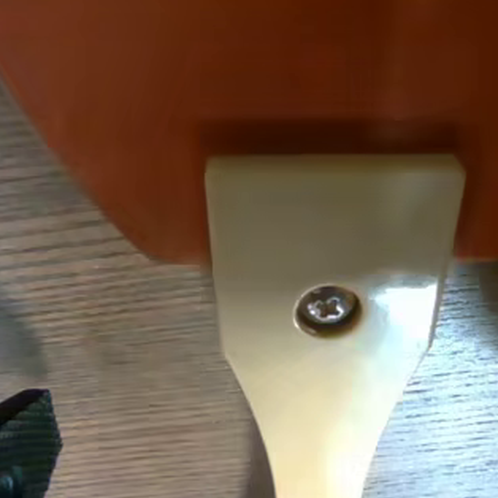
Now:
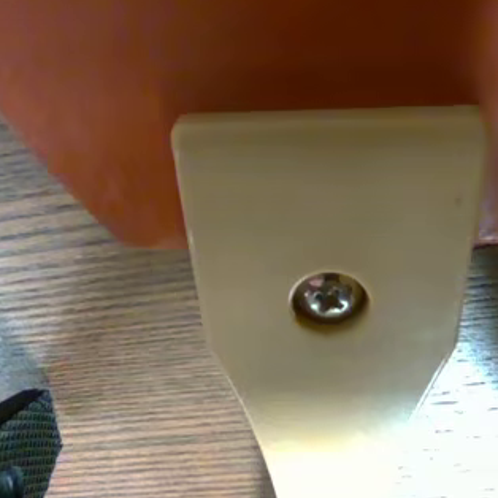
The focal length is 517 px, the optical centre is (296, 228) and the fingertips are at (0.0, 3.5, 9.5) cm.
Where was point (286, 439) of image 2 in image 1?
[285, 429]
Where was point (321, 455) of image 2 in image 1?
[314, 441]
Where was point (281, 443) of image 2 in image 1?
[281, 433]
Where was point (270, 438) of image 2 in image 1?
[272, 430]
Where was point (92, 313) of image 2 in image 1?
[105, 316]
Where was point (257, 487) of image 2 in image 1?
[247, 470]
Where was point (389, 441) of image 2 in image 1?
[372, 429]
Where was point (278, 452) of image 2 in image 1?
[278, 442]
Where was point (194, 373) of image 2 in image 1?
[197, 369]
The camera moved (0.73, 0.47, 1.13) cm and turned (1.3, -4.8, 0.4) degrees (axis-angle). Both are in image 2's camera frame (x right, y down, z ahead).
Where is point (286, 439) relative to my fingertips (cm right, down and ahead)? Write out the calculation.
Match in image 1: (285, 429)
Lens distortion: small
Corrected for the turn = (285, 429) rotated by (-1.3, 4.8, -0.4) degrees = (330, 443)
Disparity in x = 330 − 286 = 44 px
Pixels from centre = 330 − 296 = 34 px
Depth = (focal length × move right − pixels from centre × move ahead) / disparity = (517 × 0.73 − 34 × 1.13) / 44 = (377.41 − 38.42) / 44 = 338.99 / 44 = 7.7 cm
Right of the camera = (x − centre x) × depth / focal length = (286 − 296) × 7.7 / 517 = -0.1 cm
Down from the camera = (y − centre y) × depth / focal length = (439 − 228) × 7.7 / 517 = 3.1 cm
From the fingertips = (right, down, depth) − fingertips = (-0.1, 3.1, 7.7) − (0.0, 3.5, 9.5) = (-0.1, -0.4, -1.8) cm
Between the fingers? maybe
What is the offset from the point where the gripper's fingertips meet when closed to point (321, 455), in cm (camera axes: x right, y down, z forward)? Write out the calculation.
Match in image 1: (314, 441)
Lens distortion: small
Corrected for the turn = (314, 441) rotated by (-1.3, 4.8, -0.4) degrees = (360, 456)
Disparity in x = 360 − 321 = 39 px
Pixels from centre = 360 − 296 = 64 px
Depth = (focal length × move right − pixels from centre × move ahead) / disparity = (517 × 0.73 − 64 × 1.13) / 39 = (377.41 − 72.32) / 39 = 305.09 / 39 = 7.8 cm
Right of the camera = (x − centre x) × depth / focal length = (321 − 296) × 7.8 / 517 = 0.4 cm
Down from the camera = (y − centre y) × depth / focal length = (455 − 228) × 7.8 / 517 = 3.4 cm
From the fingertips = (right, down, depth) − fingertips = (0.4, 3.4, 7.8) − (0.0, 3.5, 9.5) = (0.4, -0.1, -1.7) cm
Between the fingers? yes
